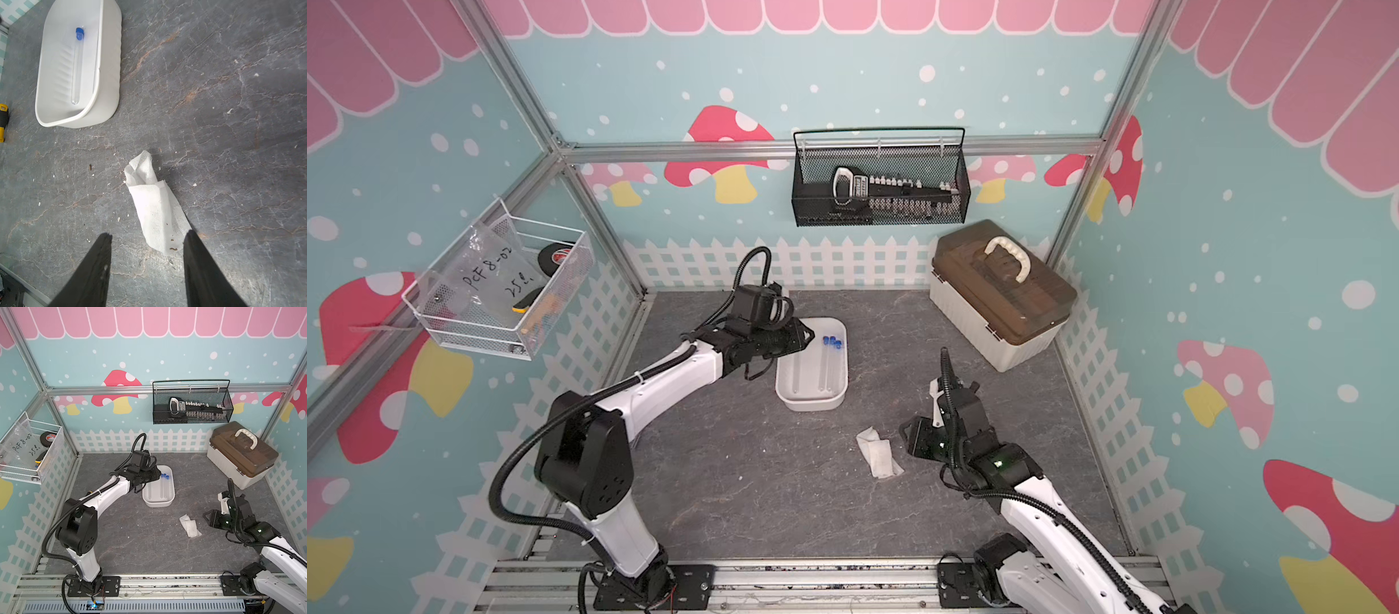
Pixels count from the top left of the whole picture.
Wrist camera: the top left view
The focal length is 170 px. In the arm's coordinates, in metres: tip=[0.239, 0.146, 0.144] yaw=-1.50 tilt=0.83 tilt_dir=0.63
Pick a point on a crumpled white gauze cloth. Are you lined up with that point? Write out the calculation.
Crumpled white gauze cloth: pixel (153, 202)
Spot straight below the gripper: (201, 216)
Error right in the image ≈ -0.048 m
Error up in the image ≈ 0.014 m
Image right, in the arm's axes = (cos(yaw), sin(yaw)) = (cos(-1.50), sin(-1.50)) = (0.071, -0.997)
Image up, in the arm's axes = (-sin(yaw), cos(yaw)) = (0.997, 0.071)
Move = error right × image right + error up × image up = -0.048 × (0.071, -0.997) + 0.014 × (0.997, 0.071) = (0.011, 0.049) m
New position = tip + move = (0.239, 0.146) + (0.011, 0.049) = (0.250, 0.195) m
Distance to move = √(0.011² + 0.049²) = 0.050 m
Lined up (within 0.02 m)? 0.050 ≥ 0.02, so no
